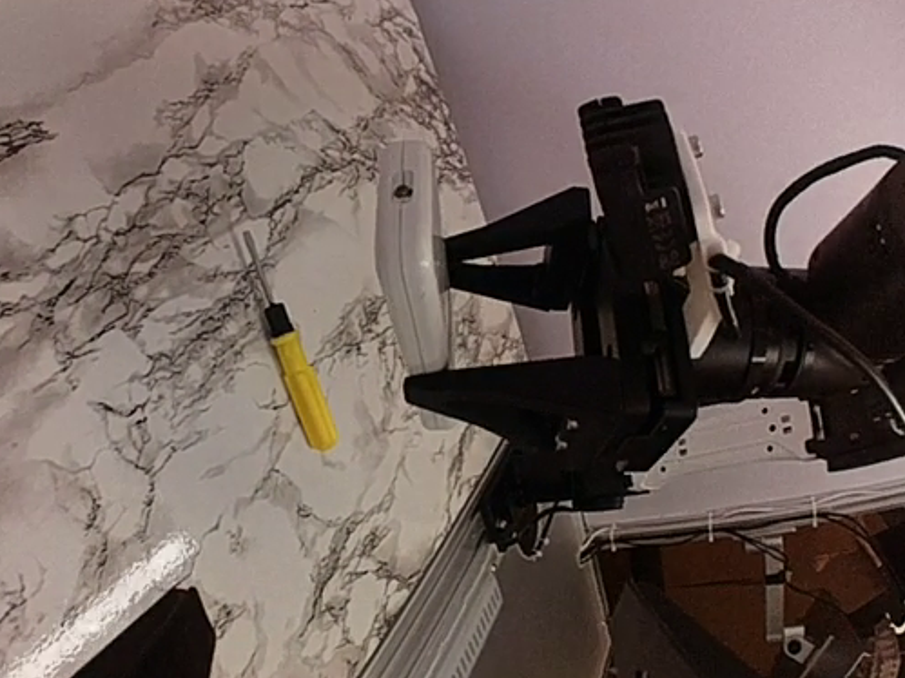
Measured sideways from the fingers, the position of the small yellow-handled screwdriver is 0.065 metres to the left.
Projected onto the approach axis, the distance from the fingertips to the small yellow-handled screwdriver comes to 0.259 metres.
